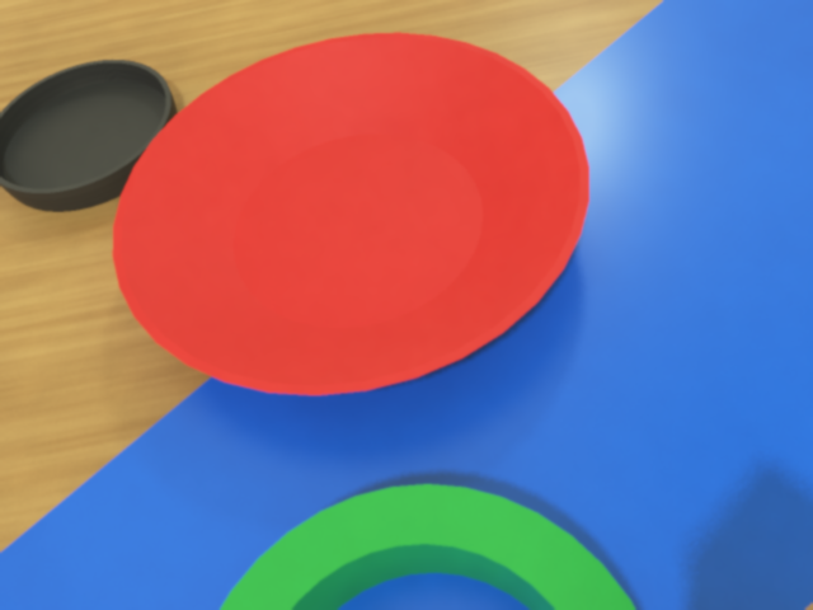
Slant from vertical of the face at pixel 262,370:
55 degrees
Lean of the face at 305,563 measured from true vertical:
90 degrees
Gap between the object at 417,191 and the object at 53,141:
2cm
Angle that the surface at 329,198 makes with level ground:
0 degrees
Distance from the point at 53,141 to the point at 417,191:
16cm
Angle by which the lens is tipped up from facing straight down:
36 degrees
